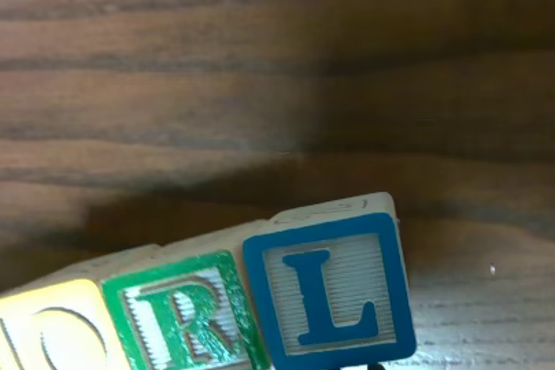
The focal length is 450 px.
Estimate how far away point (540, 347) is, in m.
0.12
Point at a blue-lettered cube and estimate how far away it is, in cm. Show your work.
Pixel: (325, 267)
Endpoints: (253, 298), (405, 273)
Size in the image = sqrt((405 - 253)^2 + (298 - 273)^2) = 154 px
Actual size ≈ 3.0 cm
Distance from the camera = focal length * actual size / size in the image = 450 * 3.0 / 154 = 8.8 cm
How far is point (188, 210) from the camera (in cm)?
11.7
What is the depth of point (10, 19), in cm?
11.0
